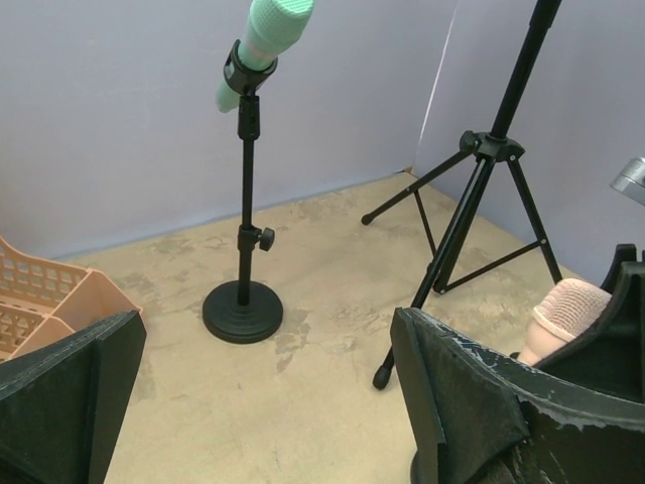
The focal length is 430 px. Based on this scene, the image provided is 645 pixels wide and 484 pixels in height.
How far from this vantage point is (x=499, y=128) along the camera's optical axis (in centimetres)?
53.0

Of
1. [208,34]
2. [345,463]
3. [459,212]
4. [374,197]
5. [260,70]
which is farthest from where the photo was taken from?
[374,197]

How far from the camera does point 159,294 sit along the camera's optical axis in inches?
23.91

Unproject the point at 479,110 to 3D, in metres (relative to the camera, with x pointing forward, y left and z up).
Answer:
(0.916, -0.320, 0.270)

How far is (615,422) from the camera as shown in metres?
0.054

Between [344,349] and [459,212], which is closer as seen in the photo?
[459,212]

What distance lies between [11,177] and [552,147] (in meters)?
0.886

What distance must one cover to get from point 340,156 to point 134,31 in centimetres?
47.2

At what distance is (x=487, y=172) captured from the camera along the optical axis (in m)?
0.527

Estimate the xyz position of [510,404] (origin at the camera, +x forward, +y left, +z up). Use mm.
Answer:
(76, -32, -28)

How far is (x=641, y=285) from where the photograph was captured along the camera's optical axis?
0.244m

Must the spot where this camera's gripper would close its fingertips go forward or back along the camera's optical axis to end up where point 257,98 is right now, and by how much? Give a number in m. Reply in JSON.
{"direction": "forward", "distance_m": 0.286}

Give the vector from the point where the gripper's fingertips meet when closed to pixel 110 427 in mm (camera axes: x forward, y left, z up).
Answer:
(-30, 41, -26)

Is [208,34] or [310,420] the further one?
[208,34]

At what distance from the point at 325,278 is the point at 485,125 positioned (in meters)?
0.495

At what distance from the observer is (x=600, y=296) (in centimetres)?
29.2

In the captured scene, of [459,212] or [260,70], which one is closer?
[260,70]

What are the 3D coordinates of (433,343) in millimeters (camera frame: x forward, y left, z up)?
(115, -29, -26)

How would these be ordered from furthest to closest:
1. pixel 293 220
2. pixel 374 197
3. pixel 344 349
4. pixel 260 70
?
pixel 374 197
pixel 293 220
pixel 344 349
pixel 260 70

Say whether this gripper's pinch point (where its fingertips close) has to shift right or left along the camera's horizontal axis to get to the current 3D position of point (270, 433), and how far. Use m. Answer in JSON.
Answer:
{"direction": "left", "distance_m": 0.038}

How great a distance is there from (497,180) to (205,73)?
2.003ft

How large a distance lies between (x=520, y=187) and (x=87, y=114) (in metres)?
0.614

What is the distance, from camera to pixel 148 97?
0.629 meters

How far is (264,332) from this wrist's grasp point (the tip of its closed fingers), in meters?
0.433

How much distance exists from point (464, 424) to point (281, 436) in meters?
0.416

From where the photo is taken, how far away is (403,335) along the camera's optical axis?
0.466 feet

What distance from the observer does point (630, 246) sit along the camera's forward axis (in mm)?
310
